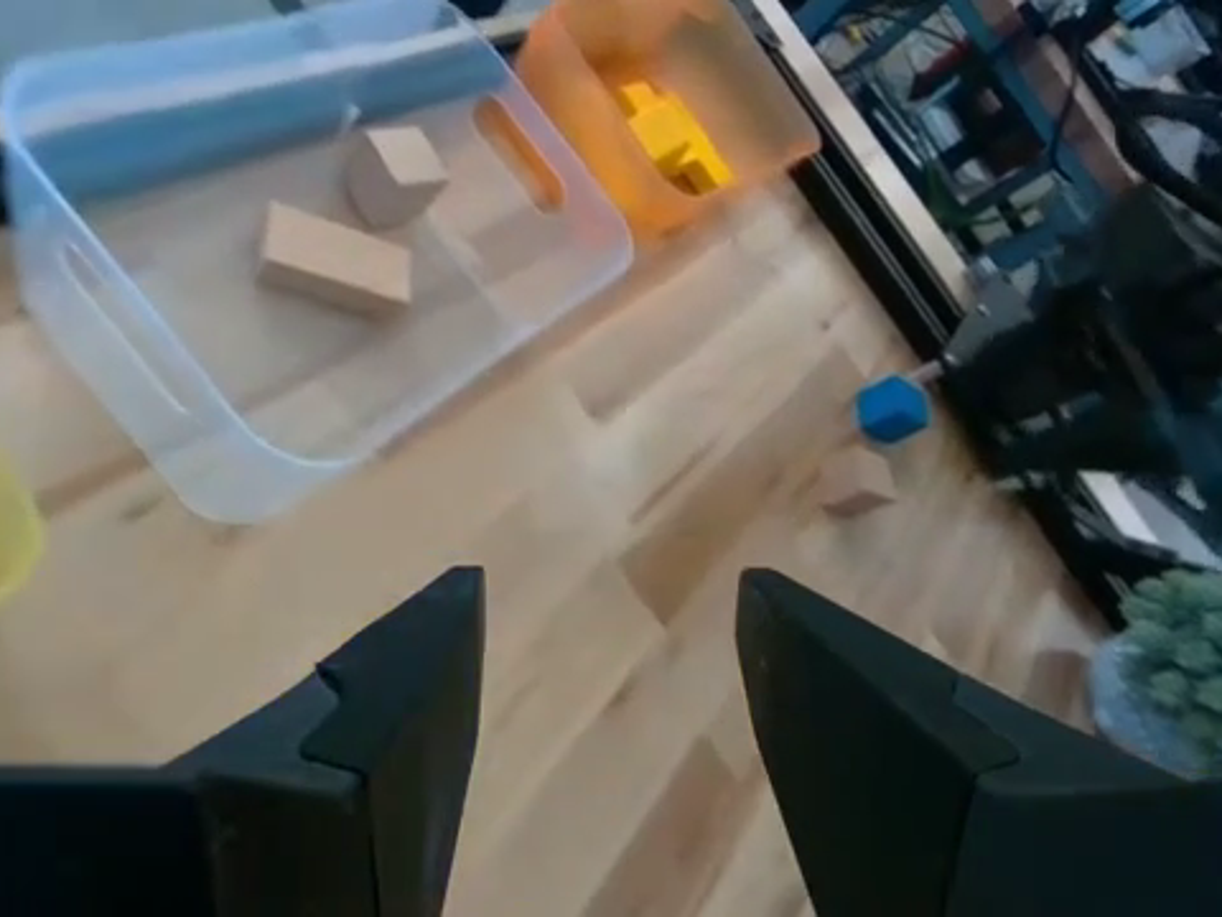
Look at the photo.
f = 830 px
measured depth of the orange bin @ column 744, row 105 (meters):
0.530
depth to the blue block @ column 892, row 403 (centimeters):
52.3
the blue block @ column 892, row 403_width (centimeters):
4.3
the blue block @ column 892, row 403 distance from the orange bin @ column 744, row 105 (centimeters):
21.4
